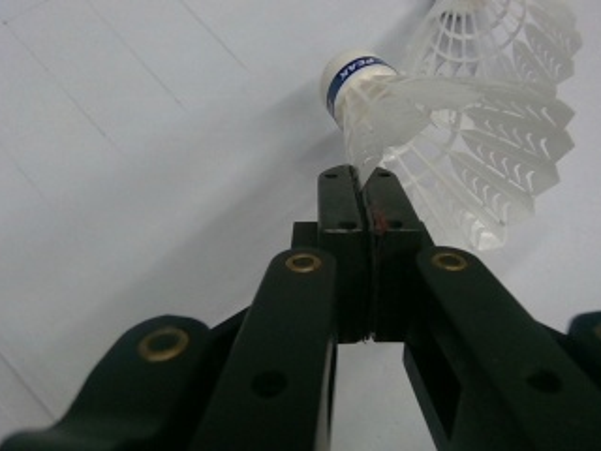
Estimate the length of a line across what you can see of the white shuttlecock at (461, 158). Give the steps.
Real size ≈ 7.0 cm
Edges: (344, 135), (556, 178)
Size in the image = √((556 − 344)² + (178 − 135)²) = 216 px
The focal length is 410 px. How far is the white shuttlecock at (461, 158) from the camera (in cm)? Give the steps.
Distance from the camera = focal length × real size ÷ size in the image = 410 × 7.0 ÷ 216 = 13.3 cm
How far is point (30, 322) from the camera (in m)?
0.135
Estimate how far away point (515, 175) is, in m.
0.136
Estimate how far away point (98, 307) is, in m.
0.140
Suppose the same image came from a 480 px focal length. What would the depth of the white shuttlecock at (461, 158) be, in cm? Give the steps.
Distance from the camera = focal length × real size ÷ size in the image = 480 × 7.0 ÷ 216 = 15.6 cm
